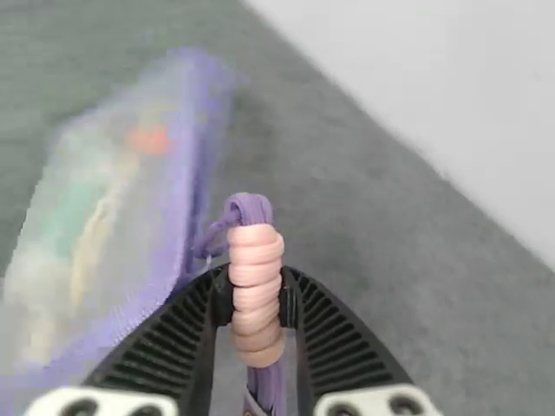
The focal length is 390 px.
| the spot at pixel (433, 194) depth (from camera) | 40.6 cm. |
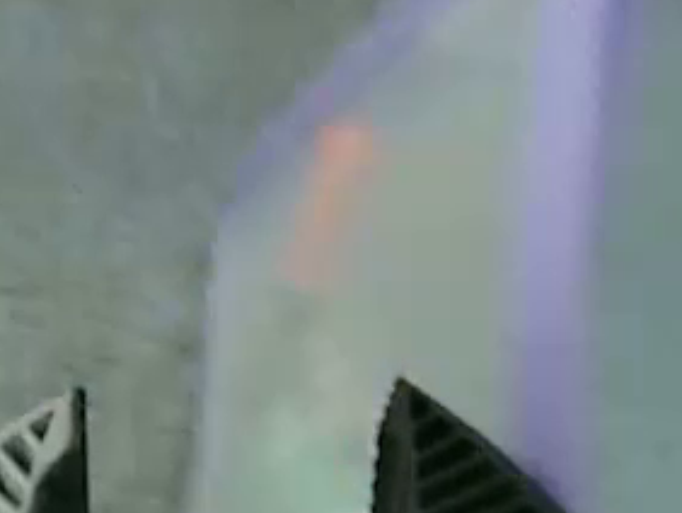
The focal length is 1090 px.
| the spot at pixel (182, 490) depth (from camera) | 33.4 cm. |
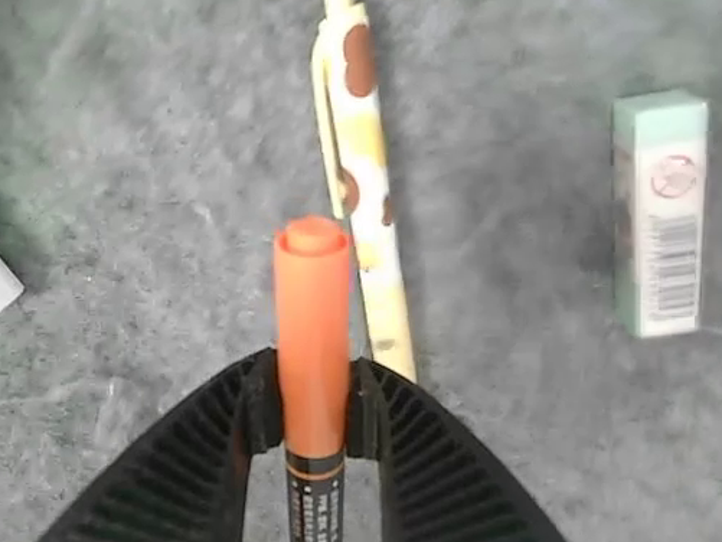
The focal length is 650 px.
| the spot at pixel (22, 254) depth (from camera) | 17.5 cm. |
